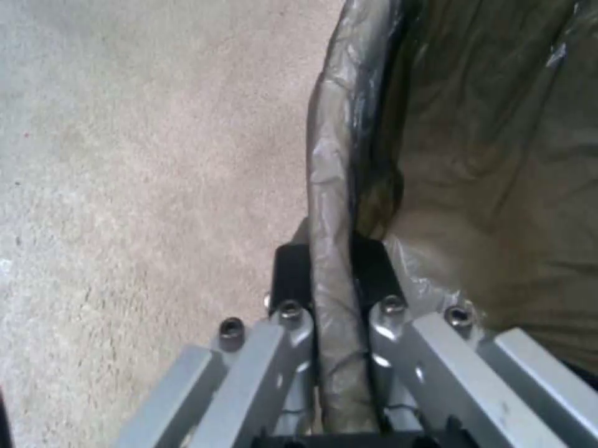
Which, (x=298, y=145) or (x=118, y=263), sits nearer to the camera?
(x=118, y=263)

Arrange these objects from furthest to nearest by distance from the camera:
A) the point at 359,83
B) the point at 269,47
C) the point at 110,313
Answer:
the point at 269,47
the point at 110,313
the point at 359,83

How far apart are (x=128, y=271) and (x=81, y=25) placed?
287 millimetres

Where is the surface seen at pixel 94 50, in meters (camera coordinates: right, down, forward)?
(-0.274, -0.180, 0.408)

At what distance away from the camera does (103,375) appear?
29.6cm

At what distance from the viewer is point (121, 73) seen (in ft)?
1.312

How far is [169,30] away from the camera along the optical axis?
1.400ft

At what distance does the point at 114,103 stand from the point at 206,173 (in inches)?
5.54

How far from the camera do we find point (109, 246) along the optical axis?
0.334 metres

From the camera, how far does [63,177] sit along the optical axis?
1.155 ft

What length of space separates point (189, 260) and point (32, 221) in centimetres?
17.5

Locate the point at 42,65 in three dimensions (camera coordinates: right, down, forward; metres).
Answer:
(-0.333, -0.160, 0.395)

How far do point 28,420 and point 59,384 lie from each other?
0.030 metres

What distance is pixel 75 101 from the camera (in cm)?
38.3

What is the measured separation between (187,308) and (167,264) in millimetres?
44

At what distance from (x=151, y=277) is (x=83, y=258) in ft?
0.249

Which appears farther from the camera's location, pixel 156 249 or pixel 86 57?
pixel 86 57

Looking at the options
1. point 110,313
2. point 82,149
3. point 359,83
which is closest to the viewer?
point 359,83

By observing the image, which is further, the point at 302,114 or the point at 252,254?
the point at 302,114

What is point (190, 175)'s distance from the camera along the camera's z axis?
1.206ft

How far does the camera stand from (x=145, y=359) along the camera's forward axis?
30.4cm

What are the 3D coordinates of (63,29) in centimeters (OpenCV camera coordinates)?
(-32.1, -20.5, 41.5)

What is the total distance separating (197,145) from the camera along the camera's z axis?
0.379 m
